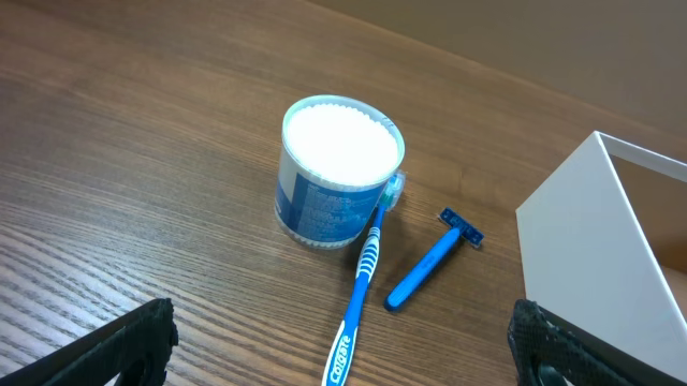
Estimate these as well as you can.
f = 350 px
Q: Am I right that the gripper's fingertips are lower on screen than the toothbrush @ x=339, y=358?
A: no
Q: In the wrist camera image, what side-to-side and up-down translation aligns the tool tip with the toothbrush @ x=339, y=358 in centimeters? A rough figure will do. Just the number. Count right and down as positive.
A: (+0, +11)
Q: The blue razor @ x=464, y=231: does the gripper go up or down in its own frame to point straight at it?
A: down
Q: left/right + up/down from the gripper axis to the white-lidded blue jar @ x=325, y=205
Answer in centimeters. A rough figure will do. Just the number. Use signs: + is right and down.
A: (-1, +3)
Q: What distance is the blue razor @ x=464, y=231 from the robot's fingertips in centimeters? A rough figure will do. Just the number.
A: 23
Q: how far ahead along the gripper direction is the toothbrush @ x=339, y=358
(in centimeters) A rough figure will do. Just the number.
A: 7
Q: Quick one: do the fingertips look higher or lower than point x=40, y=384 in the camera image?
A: higher
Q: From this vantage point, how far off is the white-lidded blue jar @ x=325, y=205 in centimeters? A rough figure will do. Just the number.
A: 22
